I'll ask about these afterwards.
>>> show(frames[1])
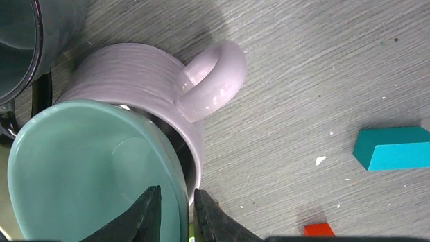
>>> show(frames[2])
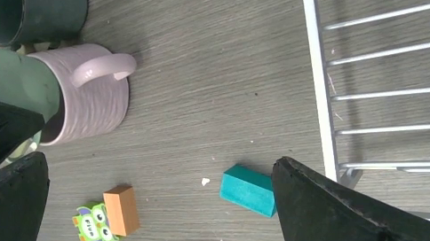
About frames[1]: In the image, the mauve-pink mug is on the left.
